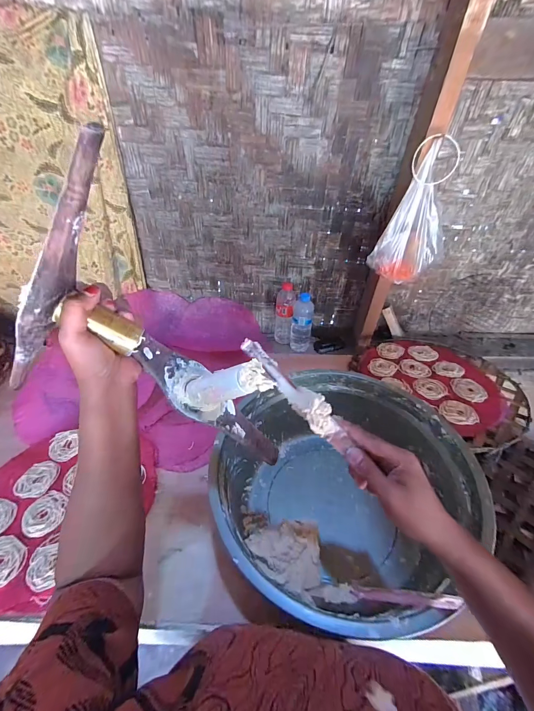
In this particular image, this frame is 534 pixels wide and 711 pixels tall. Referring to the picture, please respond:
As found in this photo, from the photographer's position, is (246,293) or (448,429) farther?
(246,293)

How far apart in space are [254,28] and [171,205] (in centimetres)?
42.3

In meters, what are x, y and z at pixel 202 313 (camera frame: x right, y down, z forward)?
(-0.228, -0.146, 1.078)

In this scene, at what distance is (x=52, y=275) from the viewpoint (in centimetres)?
25.1

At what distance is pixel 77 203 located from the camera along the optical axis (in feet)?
0.727

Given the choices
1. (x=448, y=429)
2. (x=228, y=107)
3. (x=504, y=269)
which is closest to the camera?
(x=448, y=429)

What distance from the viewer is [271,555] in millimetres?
485

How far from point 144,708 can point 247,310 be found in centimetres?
98.3

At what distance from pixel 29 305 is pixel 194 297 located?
0.831 m

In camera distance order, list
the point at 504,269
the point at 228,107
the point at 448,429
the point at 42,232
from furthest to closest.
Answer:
the point at 504,269 → the point at 42,232 → the point at 228,107 → the point at 448,429

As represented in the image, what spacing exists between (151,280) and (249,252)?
13.70 inches

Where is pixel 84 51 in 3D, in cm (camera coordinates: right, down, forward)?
(-38.0, -63.5, 63.9)

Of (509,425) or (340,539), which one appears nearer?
(340,539)

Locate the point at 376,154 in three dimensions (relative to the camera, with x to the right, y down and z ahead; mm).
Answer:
(273, -503, 769)

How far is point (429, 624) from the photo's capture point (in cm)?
35.4

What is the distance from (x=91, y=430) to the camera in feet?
1.027

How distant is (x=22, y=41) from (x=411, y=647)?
1.544m

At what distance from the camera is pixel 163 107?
0.714 meters

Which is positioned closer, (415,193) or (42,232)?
(415,193)

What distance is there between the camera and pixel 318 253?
37.78 inches

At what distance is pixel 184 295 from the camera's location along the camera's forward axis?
42.01 inches

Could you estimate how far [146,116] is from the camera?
725 mm

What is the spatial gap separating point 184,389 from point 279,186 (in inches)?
27.08
